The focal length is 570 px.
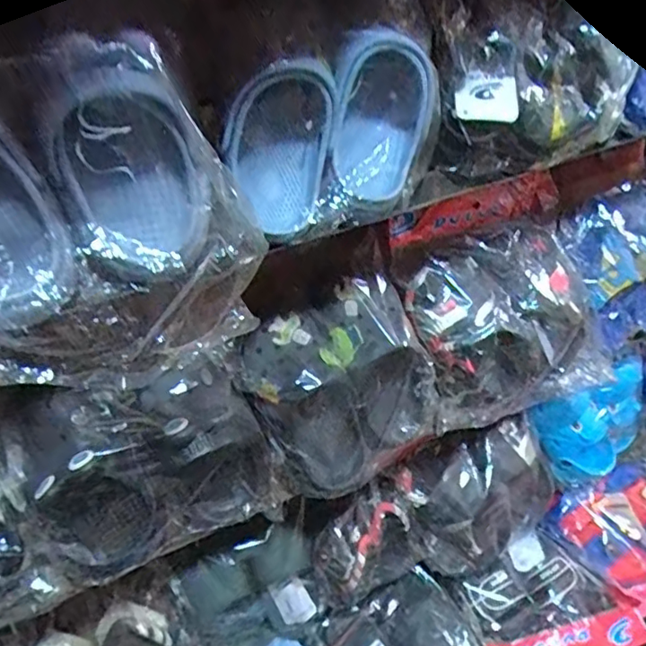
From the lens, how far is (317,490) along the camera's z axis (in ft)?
1.670

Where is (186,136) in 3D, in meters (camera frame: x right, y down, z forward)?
(-0.082, -0.112, 0.345)

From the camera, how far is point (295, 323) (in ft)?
1.667

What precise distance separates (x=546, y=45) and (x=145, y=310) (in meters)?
0.344

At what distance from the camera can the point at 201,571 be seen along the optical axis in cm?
58.9

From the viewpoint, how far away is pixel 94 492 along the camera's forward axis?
42.0 centimetres

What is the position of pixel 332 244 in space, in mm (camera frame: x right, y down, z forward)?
(9, -71, 522)

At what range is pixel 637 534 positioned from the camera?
758 mm

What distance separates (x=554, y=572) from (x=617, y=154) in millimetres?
555

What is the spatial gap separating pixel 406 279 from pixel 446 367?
0.094m

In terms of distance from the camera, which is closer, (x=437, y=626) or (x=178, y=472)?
(x=178, y=472)

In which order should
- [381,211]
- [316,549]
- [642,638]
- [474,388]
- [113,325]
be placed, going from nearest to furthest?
1. [113,325]
2. [381,211]
3. [474,388]
4. [316,549]
5. [642,638]

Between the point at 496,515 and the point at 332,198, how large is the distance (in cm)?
48.1

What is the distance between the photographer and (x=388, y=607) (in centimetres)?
71.5

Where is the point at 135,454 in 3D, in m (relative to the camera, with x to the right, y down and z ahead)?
(-0.137, 0.096, 0.420)

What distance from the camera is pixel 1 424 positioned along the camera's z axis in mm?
436

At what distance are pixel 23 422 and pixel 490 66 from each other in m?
0.436

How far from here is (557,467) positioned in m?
0.753

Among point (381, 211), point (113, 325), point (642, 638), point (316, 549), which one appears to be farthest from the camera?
point (642, 638)

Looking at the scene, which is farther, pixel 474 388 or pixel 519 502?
pixel 519 502

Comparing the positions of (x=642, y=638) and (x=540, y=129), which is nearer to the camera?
(x=540, y=129)

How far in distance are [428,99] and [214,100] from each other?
0.493 feet

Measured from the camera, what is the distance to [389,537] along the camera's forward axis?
27.08 inches
